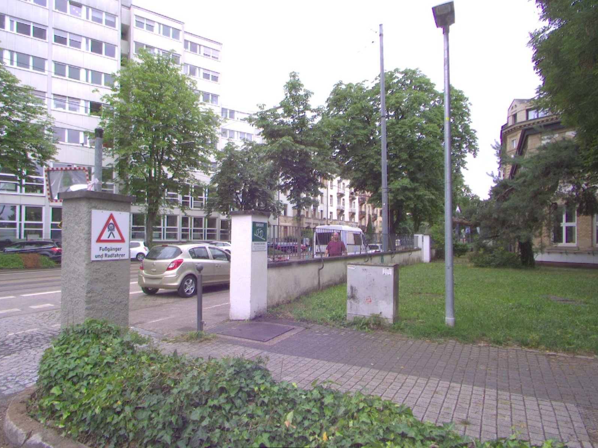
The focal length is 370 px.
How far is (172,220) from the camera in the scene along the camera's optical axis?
4392 cm

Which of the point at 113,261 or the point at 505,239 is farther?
the point at 505,239

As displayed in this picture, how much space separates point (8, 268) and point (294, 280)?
58.3ft

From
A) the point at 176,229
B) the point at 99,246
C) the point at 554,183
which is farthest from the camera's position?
the point at 176,229

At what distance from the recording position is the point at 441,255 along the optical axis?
25.8 m

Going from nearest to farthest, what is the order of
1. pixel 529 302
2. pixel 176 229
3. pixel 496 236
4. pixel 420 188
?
pixel 529 302, pixel 496 236, pixel 420 188, pixel 176 229

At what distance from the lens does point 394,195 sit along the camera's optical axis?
2626 cm

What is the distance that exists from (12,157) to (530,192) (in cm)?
2453

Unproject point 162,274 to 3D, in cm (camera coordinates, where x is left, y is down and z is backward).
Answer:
(372, 132, -976)

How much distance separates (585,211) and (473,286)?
33.6ft

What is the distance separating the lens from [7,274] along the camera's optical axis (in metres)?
14.7

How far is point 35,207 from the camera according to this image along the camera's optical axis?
31802mm

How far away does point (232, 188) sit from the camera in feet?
122

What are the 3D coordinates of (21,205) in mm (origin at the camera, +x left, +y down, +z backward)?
(23169, -1524, -29610)

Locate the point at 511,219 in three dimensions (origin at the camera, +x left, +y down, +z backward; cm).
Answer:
(-930, -18, -1657)

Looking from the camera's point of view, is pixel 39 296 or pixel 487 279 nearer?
pixel 39 296

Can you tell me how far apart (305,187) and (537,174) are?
963cm

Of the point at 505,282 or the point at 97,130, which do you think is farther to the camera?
the point at 505,282

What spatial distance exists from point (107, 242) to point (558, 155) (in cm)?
1670

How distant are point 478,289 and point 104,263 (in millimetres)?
9362

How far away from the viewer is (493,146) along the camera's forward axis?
17971 millimetres

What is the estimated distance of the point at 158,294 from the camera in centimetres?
1074

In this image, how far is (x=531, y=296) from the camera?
30.0 feet
